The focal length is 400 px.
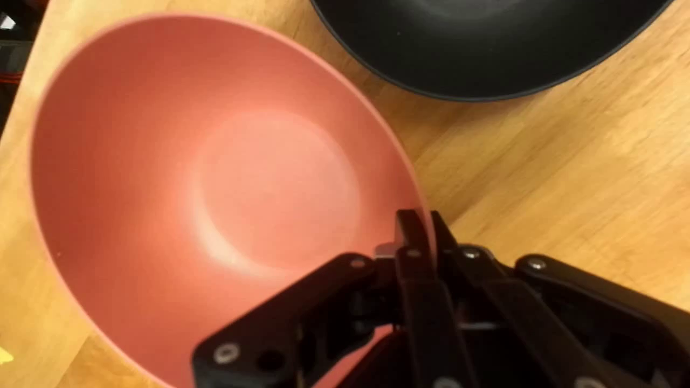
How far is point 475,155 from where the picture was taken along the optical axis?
255 mm

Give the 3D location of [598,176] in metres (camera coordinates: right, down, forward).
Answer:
(0.155, -0.012, 0.244)

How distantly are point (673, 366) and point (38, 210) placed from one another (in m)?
0.228

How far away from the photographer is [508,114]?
242 mm

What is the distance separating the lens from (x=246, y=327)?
9.2 cm

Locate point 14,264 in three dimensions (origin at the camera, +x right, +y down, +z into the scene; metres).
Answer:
(-0.315, 0.066, 0.376)

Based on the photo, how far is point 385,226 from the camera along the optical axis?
0.688 feet

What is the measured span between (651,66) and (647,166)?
5.8 cm

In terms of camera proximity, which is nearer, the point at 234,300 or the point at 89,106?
the point at 89,106

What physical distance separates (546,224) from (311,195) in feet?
0.512

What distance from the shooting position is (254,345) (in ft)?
0.285

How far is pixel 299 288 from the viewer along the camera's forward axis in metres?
0.107

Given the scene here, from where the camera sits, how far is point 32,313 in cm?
39.5

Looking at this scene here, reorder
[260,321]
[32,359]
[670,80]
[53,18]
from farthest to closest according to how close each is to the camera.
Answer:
[32,359] > [53,18] > [670,80] > [260,321]

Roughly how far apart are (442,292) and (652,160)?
0.212 m

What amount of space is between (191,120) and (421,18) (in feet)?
0.465

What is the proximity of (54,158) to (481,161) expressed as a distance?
0.231 m

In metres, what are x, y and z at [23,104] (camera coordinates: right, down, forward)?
(-0.254, -0.072, 0.311)

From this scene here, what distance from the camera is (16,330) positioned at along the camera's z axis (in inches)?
16.09

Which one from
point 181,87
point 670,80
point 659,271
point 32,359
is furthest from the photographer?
point 32,359

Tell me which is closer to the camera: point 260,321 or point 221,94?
point 260,321

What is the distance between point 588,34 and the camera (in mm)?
177

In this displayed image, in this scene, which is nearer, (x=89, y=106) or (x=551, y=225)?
(x=89, y=106)
